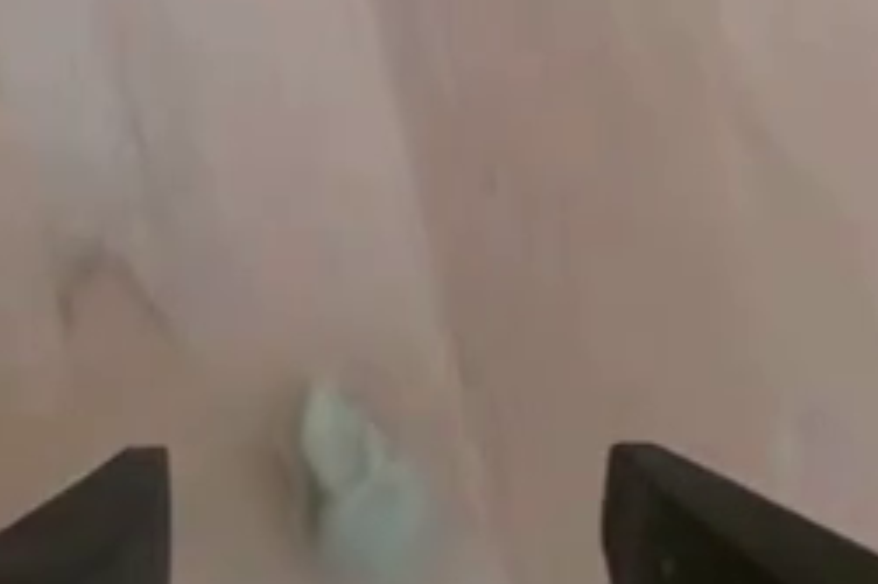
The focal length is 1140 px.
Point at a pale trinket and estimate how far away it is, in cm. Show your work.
Position in the image: (362, 477)
Endpoints: (350, 401), (383, 583)
Size in pixels = √((383 − 350)² + (583 − 401)²) = 185 px
Actual size ≈ 2.4 cm
Depth = focal length × actual size ÷ size in pixels = 1140 × 2.4 ÷ 185 = 14.8 cm
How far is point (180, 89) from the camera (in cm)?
14.2
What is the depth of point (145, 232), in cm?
14.0
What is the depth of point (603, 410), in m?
0.154
